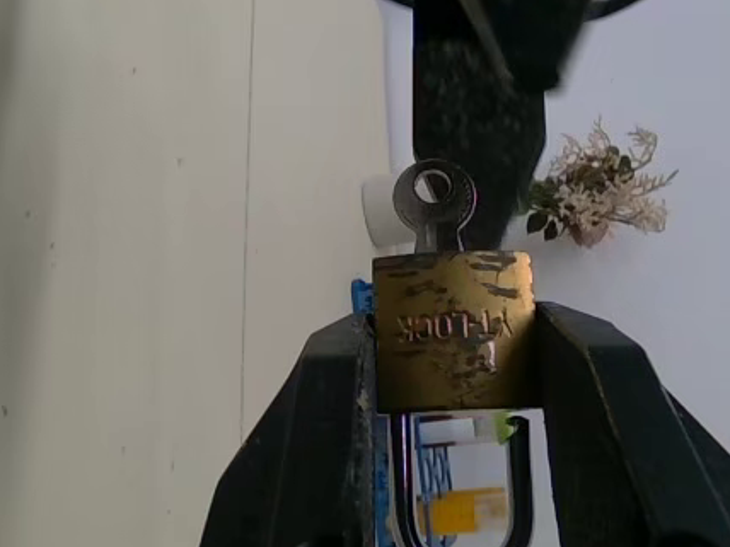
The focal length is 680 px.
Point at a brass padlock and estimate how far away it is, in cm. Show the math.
Pixel: (454, 310)
Edges: (376, 334), (531, 328)
Apparent size = √((531 - 376)² + (334 - 328)²) = 155 px
Actual size ≈ 2.2 cm
Depth = focal length × actual size / apparent size = 680 × 2.2 / 155 = 9.7 cm
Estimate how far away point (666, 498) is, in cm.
6.2
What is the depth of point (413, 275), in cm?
9.9
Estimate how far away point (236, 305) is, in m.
0.326
